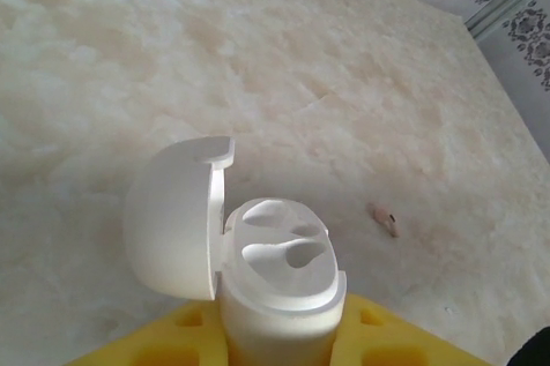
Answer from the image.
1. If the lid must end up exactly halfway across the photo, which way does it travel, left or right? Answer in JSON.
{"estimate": "right"}
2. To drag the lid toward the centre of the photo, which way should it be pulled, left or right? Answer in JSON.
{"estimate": "right"}
